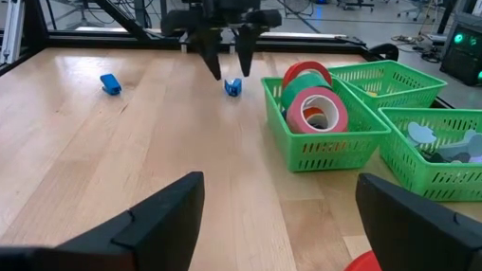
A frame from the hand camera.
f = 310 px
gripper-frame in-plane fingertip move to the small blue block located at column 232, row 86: Left: 2 in; down: 2 in.
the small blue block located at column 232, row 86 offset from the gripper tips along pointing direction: 16 in.
